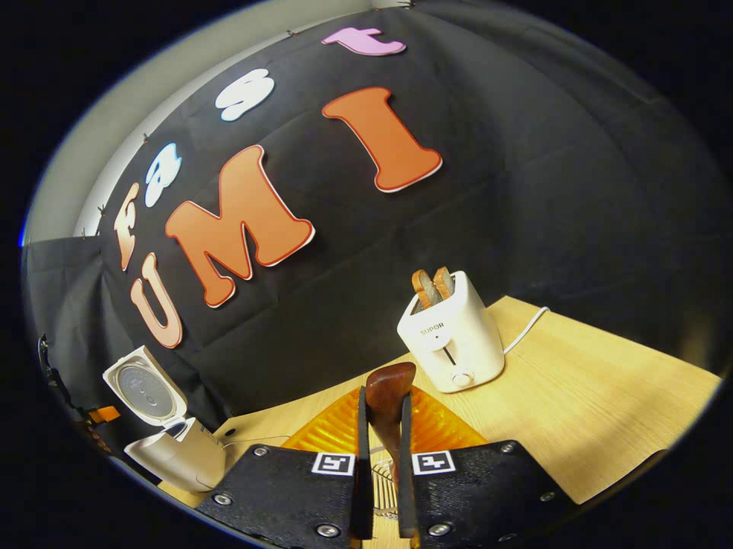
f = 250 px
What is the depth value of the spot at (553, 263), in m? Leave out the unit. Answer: 0.463
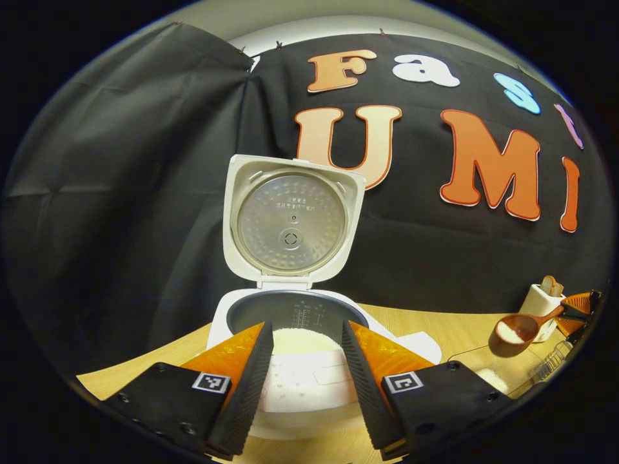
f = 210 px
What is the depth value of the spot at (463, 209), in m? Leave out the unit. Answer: 0.427
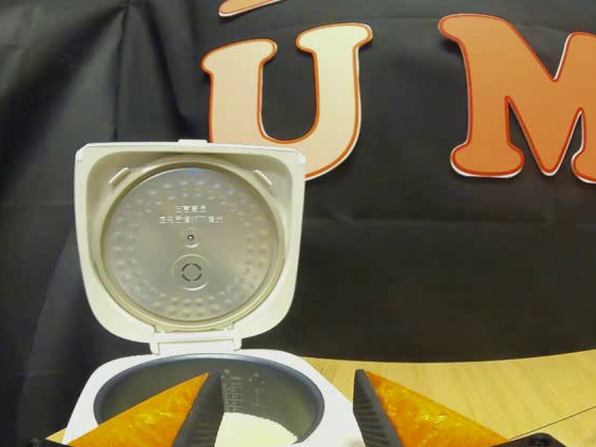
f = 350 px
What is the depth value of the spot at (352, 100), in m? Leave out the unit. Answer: 0.503
